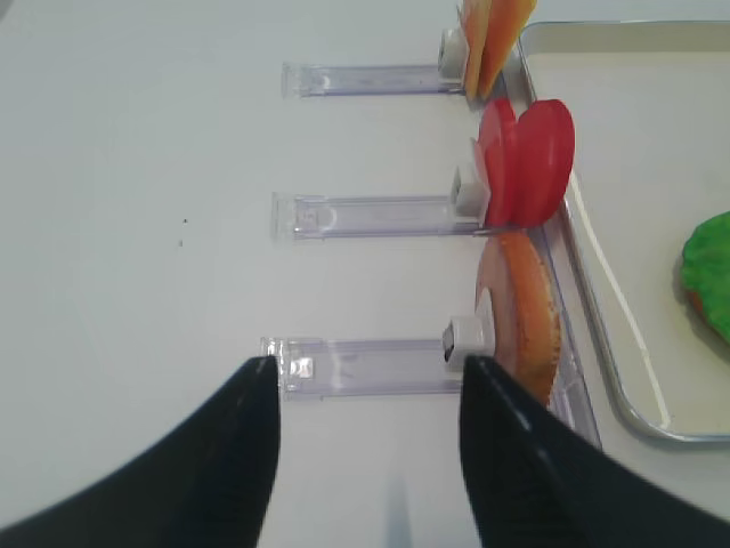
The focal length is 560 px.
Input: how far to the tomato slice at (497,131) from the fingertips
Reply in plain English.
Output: Measured at the fingertips, my distance to the tomato slice at (497,131) is 0.257 m.
